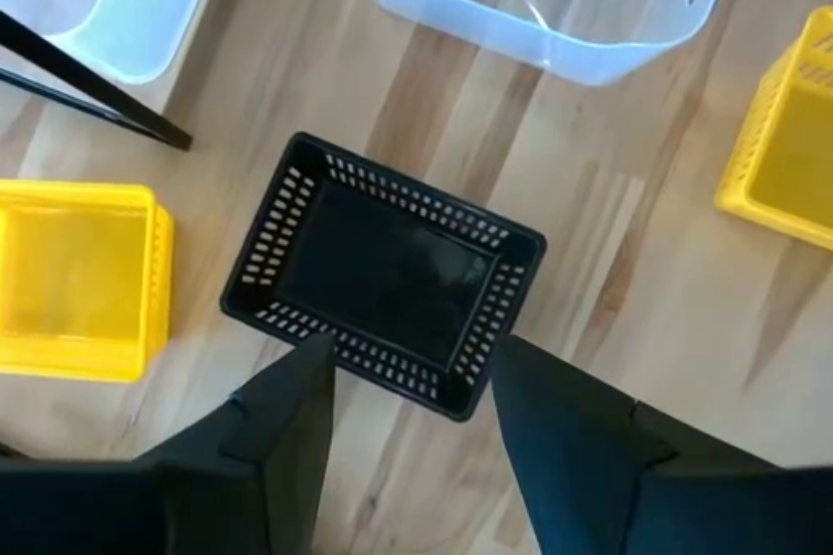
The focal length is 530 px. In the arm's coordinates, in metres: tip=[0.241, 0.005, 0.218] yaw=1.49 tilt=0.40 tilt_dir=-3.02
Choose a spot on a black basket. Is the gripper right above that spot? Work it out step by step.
Black basket: pixel (380, 264)
Going straight down, the gripper lands at: (423, 312)
Offset right in the picture: about -0.029 m
Offset up in the picture: about 0.032 m
Picture right, in the arm's axes = (cos(yaw), sin(yaw)) = (cos(1.49), sin(1.49)) = (0.081, 0.997)
Picture up, in the arm's axes = (-sin(yaw), cos(yaw)) = (-0.997, 0.081)
Move = offset right * picture right + offset up * picture up = -0.029 * (0.081, 0.997) + 0.032 * (-0.997, 0.081) = (-0.034, -0.026) m
Goal = tip + move = (0.241, 0.005) + (-0.034, -0.026) = (0.207, -0.021) m
Length of the move = sqrt((-0.034)^2 + (-0.026)^2) = 0.043 m
Lined up (within 0.02 m)? 0.043 >= 0.02, so no
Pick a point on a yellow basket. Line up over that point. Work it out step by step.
Yellow basket: pixel (39, 287)
Going straight down, the gripper lands at: (423, 312)
Offset right in the picture: about -0.272 m
Offset up in the picture: about 0.018 m
Picture right, in the arm's axes = (cos(yaw), sin(yaw)) = (cos(1.49), sin(1.49)) = (0.081, 0.997)
Picture up, in the arm's axes = (-sin(yaw), cos(yaw)) = (-0.997, 0.081)
Move = offset right * picture right + offset up * picture up = -0.272 * (0.081, 0.997) + 0.018 * (-0.997, 0.081) = (-0.040, -0.270) m
Goal = tip + move = (0.241, 0.005) + (-0.040, -0.270) = (0.201, -0.265) m
Length of the move = sqrt((-0.040)^2 + (-0.270)^2) = 0.273 m
Lined up before moving (within 0.02 m)? 0.273 >= 0.02, so no
